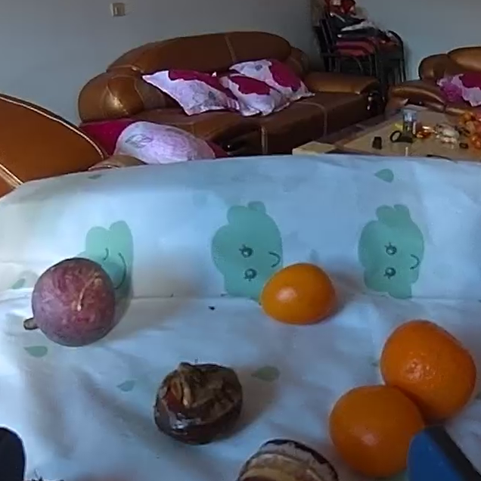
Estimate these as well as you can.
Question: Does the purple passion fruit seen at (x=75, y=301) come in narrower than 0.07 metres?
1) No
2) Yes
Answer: 2) Yes

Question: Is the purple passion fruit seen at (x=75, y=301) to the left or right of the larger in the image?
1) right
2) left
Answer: 2) left

